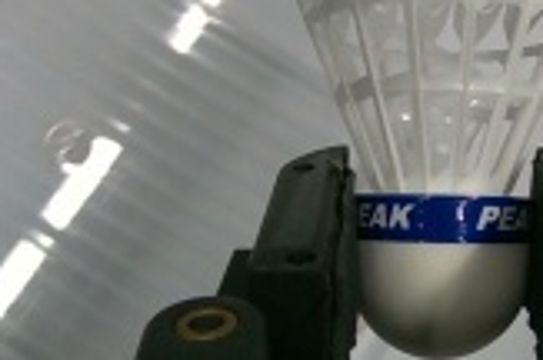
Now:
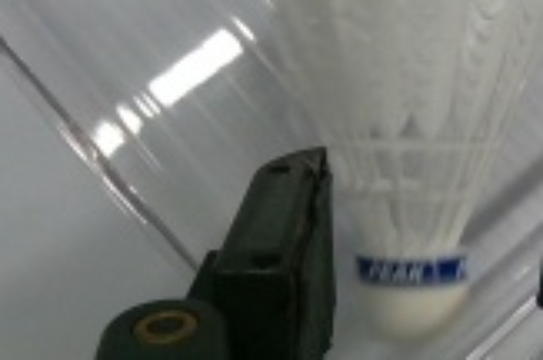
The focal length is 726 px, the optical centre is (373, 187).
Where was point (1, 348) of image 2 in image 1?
out of view
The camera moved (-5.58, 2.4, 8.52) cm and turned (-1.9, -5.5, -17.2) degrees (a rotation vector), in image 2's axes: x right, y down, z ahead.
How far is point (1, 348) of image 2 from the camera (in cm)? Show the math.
Same point in image 1: out of view, so can't triangulate
Estimated depth ≈ 17.7 cm
